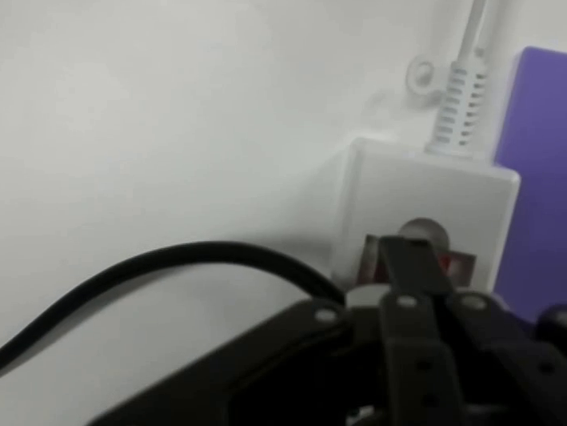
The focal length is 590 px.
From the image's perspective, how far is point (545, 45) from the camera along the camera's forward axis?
194mm

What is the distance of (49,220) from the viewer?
0.710ft

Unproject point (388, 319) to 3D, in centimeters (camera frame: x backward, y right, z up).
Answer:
(-12.0, 2.2, -2.2)

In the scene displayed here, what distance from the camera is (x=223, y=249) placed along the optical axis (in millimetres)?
212

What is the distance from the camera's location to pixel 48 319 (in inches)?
8.79

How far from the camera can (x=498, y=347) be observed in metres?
0.103

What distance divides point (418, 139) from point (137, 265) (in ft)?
0.364

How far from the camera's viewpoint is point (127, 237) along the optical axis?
0.216 metres

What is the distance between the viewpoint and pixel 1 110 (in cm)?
21.1

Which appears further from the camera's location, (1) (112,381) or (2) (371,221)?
(1) (112,381)

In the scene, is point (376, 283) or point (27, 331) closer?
point (376, 283)

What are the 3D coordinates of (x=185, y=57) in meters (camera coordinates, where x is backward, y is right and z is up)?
(-0.203, -0.034, 0.054)

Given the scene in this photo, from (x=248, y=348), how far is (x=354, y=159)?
0.280 feet

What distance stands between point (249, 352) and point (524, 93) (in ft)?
0.466

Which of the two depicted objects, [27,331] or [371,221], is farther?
[27,331]

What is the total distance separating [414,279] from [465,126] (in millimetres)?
80

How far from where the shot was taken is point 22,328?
0.225 metres
